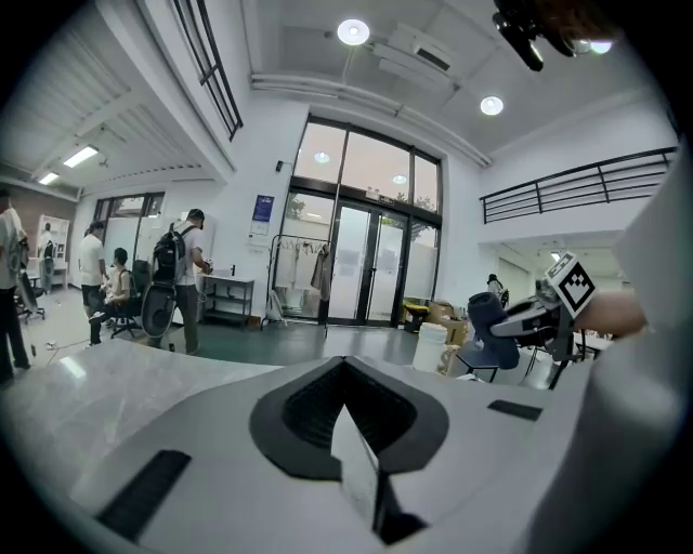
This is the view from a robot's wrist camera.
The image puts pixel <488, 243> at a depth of three hundred twenty-six centimetres.
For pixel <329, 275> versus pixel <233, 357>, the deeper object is pixel <329, 275>.
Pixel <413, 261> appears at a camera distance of three hundred thirty-one centimetres.
